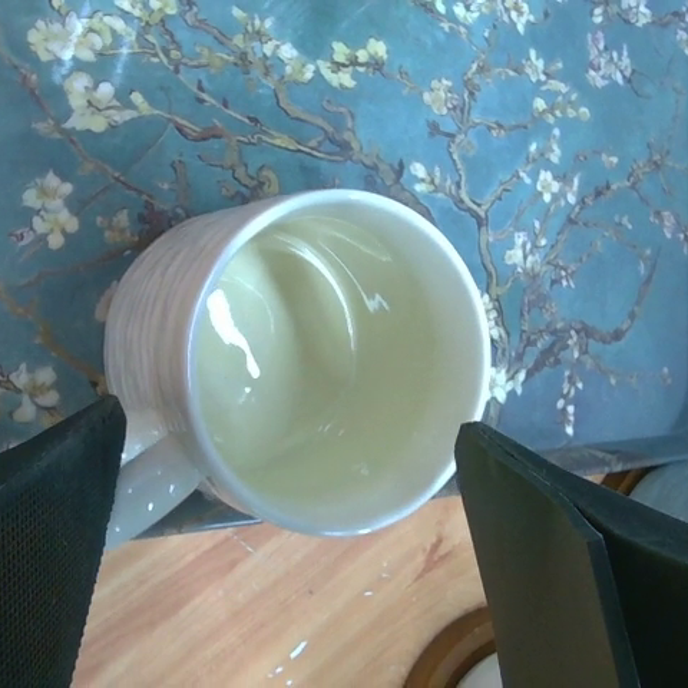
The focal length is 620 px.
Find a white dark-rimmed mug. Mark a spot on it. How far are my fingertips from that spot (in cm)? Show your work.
Where the fingertips would meet: at (290, 427), depth ≈ 14.9 cm
White dark-rimmed mug: at (297, 330), depth ≈ 22.5 cm
Forward = object depth − fingertip depth = 22.5 − 14.9 = 7.6 cm
Right of the fingertips ≈ 0.2 cm
Down from the fingertips ≈ -2.6 cm
Straight-line distance = √(forward² + right² + down²) = √(7.6² + 0.2² + (-2.6)²) = 8.0 cm
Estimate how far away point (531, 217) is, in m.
0.299
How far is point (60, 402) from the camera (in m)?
0.208
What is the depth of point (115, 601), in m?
0.221
